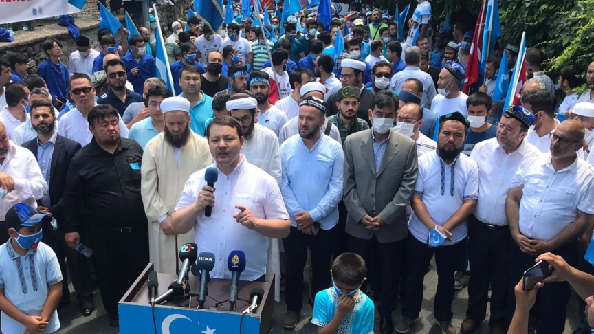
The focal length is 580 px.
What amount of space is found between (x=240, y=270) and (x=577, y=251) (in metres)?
3.17

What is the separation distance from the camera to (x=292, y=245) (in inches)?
204

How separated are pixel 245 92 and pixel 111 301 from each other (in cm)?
244

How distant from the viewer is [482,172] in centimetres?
495

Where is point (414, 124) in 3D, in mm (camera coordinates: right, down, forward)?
(1074, -396, 5380)

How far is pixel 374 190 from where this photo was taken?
4918 millimetres

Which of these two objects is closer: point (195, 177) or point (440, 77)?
point (195, 177)

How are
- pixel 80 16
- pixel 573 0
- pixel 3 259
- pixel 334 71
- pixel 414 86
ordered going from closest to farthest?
pixel 3 259 → pixel 414 86 → pixel 573 0 → pixel 334 71 → pixel 80 16

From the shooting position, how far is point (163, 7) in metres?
15.1

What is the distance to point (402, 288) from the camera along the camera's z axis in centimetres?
549

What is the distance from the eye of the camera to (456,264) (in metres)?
5.10

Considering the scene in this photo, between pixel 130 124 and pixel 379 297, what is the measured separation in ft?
10.4

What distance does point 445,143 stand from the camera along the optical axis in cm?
480

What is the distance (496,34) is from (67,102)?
240 inches

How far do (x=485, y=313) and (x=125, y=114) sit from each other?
417cm

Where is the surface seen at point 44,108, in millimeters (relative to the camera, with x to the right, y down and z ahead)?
(-2270, -528, 5124)

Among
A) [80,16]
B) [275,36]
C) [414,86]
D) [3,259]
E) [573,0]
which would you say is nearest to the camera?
[3,259]

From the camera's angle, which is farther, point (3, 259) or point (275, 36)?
point (275, 36)

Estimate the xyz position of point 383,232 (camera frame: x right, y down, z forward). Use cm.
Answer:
(74, 56, 500)

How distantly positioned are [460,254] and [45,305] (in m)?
3.32

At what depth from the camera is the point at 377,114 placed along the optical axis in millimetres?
4897

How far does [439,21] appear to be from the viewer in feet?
50.6

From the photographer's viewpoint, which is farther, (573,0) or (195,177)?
(573,0)
